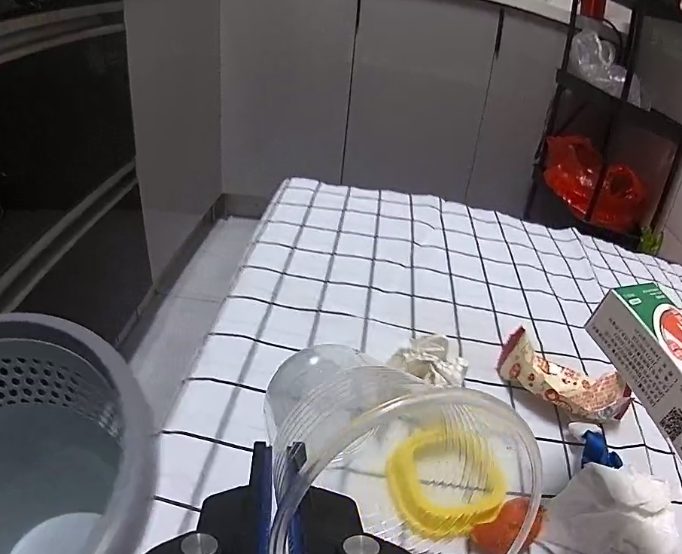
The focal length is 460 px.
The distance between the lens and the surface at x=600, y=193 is 84.5 centimetres.
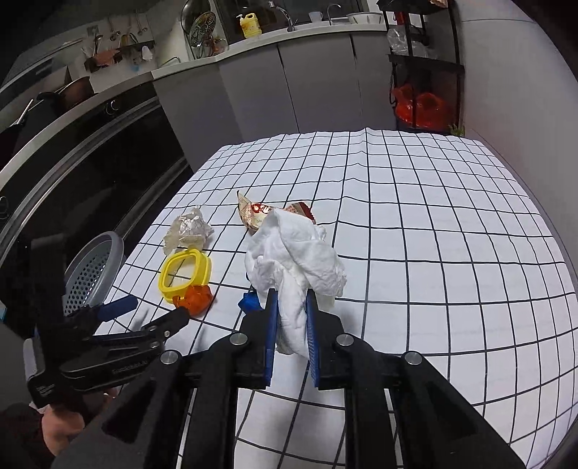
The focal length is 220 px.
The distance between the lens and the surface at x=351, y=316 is 17.8 centimetres.
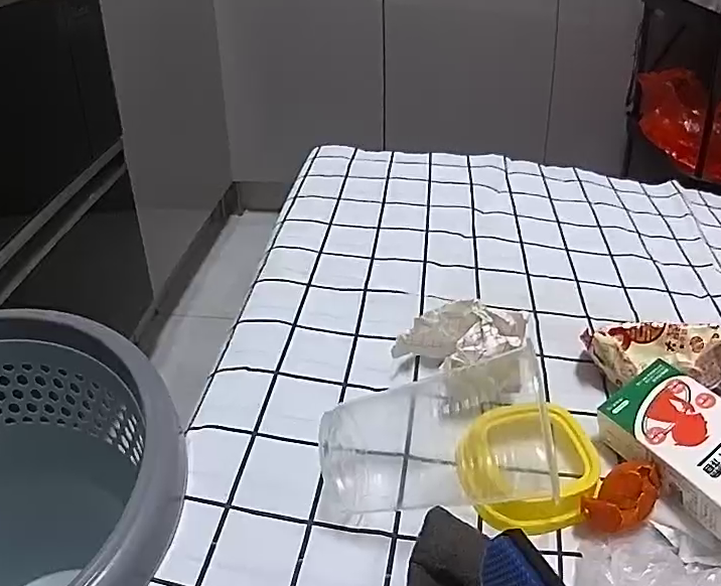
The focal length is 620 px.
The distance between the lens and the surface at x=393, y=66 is 122.2 centimetres.
